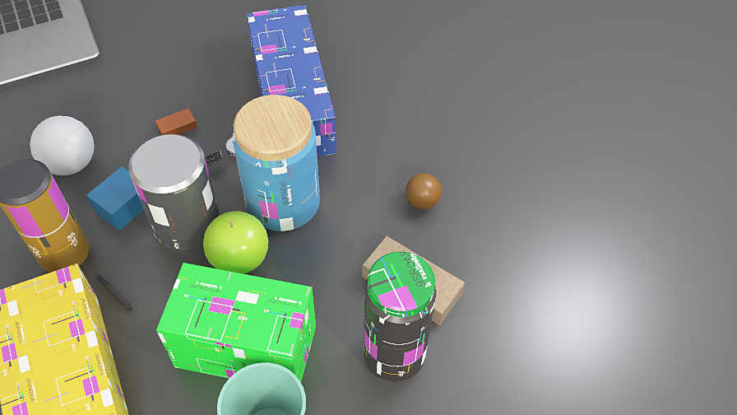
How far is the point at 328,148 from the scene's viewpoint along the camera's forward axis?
0.888 metres

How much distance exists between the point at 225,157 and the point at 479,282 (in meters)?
0.328

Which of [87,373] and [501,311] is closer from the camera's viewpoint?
[87,373]

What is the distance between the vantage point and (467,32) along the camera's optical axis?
1020mm

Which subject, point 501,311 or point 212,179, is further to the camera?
point 212,179

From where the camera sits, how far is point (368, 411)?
0.722m

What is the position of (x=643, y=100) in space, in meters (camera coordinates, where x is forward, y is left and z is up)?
(0.954, -0.343, 0.134)

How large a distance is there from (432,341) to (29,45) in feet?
2.099

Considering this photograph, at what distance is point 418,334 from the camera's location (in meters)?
0.659

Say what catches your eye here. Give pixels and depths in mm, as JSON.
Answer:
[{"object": "block", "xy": [116, 199], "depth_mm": 820}, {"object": "box", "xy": [236, 322], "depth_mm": 681}, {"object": "jar", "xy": [277, 161], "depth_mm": 738}]

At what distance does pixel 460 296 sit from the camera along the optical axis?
0.789 m

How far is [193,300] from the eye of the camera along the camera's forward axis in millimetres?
693

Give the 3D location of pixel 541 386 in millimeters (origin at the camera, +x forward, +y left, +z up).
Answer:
(738, -167, -173)

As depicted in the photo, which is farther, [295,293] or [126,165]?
[126,165]

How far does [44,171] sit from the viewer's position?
71.2 centimetres

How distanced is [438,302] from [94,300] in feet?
1.121

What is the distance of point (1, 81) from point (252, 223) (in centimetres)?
41.1

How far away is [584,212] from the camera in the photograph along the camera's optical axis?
85.5cm
